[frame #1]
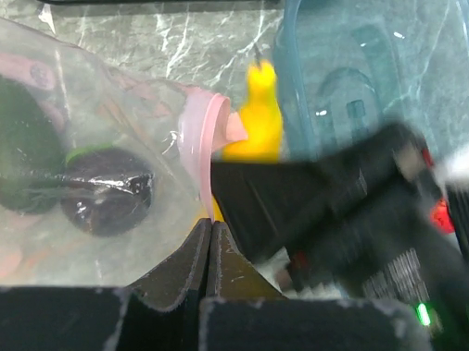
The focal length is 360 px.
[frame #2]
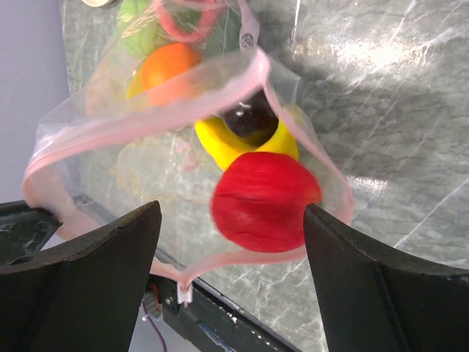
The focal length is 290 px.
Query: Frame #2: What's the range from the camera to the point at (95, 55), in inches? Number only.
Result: 19.1
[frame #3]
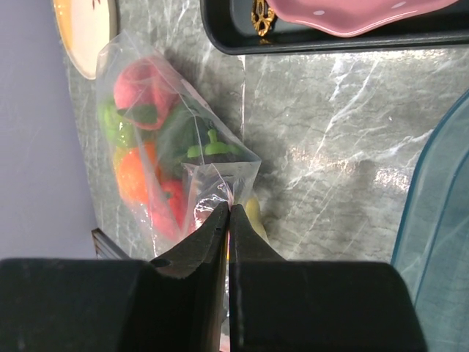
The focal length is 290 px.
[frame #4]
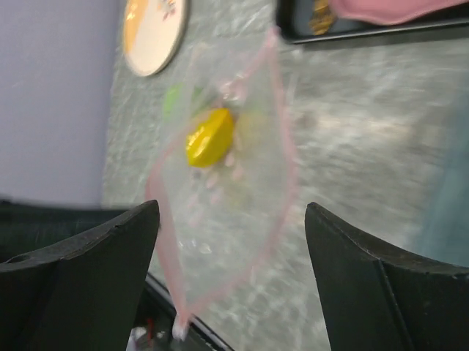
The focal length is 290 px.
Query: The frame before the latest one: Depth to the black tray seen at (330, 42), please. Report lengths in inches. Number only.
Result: 7.2
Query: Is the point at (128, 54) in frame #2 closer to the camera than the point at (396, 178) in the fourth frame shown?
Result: No
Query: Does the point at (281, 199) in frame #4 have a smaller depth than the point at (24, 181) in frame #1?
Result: No
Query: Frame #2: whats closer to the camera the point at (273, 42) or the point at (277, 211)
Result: point at (277, 211)
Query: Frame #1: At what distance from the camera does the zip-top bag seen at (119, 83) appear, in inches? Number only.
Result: 12.5
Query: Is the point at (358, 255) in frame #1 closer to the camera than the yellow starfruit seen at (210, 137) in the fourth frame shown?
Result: Yes
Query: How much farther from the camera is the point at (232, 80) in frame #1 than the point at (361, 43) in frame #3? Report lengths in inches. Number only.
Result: 7.4
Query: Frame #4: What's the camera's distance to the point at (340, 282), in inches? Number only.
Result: 3.8
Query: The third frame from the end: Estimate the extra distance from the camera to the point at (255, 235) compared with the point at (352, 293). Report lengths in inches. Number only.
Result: 3.3
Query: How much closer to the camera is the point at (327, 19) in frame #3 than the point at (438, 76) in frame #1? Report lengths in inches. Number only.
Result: 12.1
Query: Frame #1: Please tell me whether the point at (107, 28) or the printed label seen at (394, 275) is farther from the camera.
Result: point at (107, 28)
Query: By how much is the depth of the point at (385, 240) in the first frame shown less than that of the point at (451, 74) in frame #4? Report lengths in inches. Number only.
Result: 3.1
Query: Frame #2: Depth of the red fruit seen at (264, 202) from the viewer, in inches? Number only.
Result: 6.3
